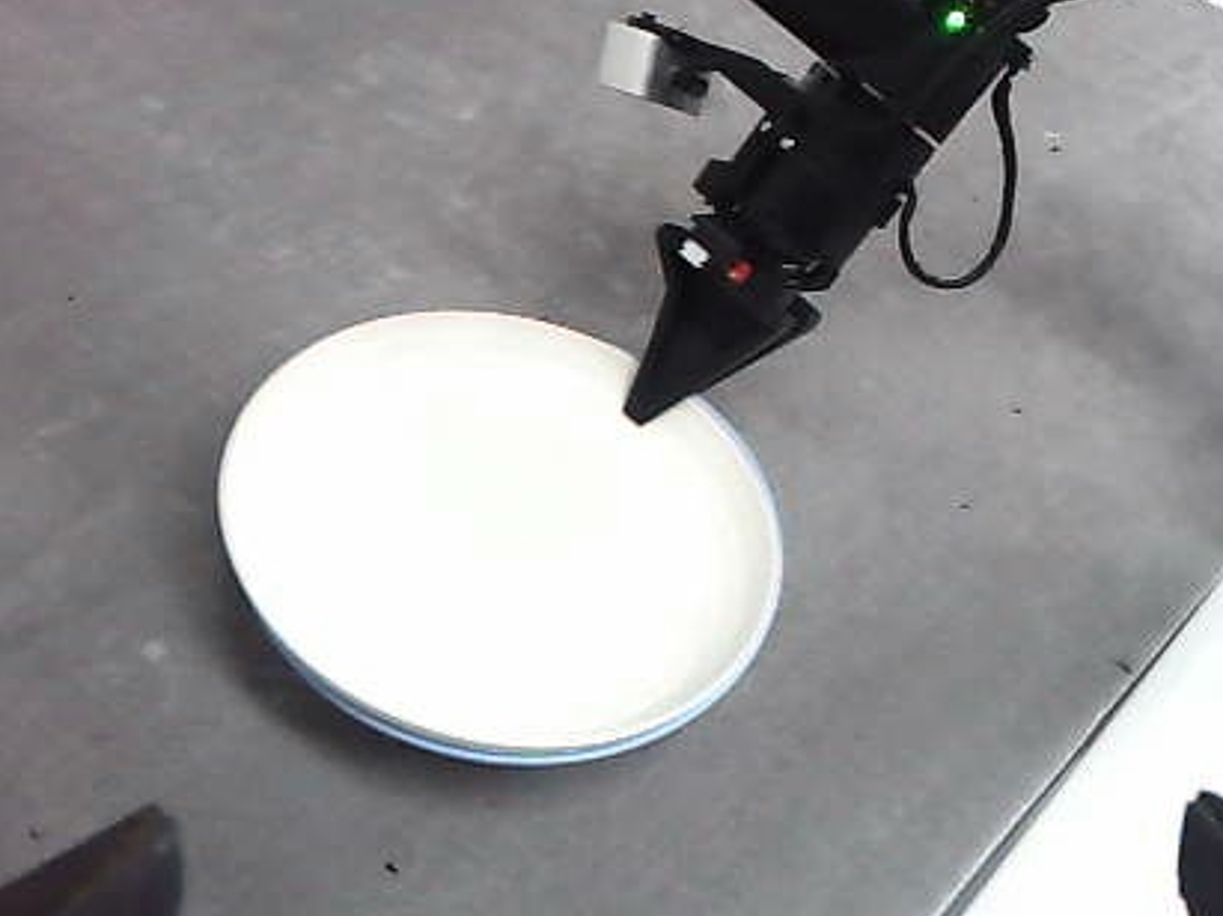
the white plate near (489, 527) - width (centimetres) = 22
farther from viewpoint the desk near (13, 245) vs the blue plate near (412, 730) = desk
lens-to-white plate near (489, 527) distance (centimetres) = 55
